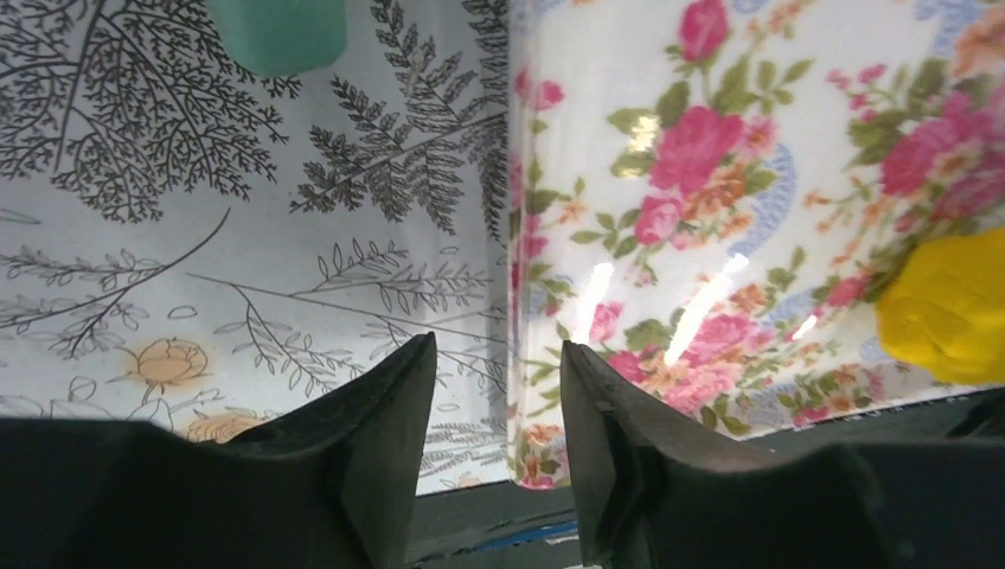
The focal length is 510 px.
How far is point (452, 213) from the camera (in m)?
0.132
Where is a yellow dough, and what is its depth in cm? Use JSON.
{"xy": [940, 307], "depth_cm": 17.2}
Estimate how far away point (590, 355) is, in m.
0.126
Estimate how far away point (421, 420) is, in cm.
12.9
